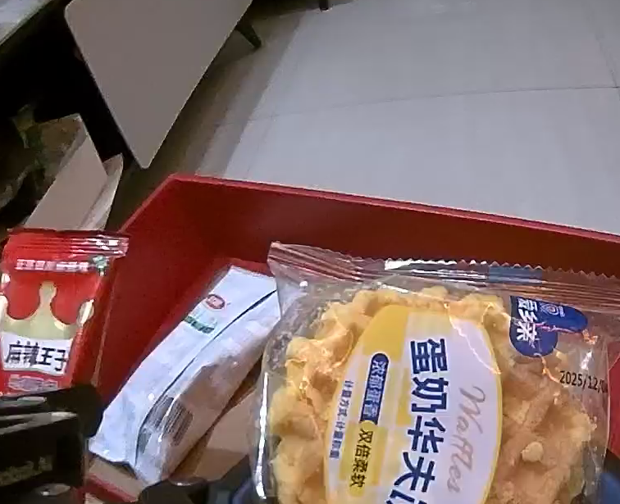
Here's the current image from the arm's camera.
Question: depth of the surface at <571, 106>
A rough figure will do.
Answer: 0.86 m

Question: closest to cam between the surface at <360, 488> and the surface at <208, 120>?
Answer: the surface at <360, 488>

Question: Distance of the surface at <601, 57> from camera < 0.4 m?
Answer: nope

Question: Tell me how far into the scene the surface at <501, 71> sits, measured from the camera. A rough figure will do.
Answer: 0.97 m

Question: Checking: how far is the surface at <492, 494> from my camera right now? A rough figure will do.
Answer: 0.10 m

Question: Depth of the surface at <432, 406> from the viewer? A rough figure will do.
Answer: 0.11 m

